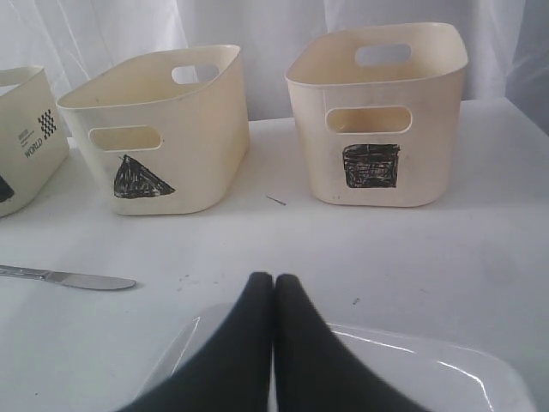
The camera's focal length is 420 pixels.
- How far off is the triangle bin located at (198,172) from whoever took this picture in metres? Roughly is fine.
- approximately 0.52 m
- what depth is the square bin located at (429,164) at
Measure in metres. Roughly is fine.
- approximately 0.45 m
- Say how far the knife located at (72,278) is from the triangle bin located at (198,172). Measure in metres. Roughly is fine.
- approximately 0.19 m
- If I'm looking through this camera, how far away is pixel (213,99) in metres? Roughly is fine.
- approximately 0.50 m
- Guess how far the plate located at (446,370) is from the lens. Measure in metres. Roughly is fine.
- approximately 0.32 m
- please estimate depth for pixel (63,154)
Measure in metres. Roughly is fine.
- approximately 0.75 m
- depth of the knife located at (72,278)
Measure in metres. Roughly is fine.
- approximately 0.49 m
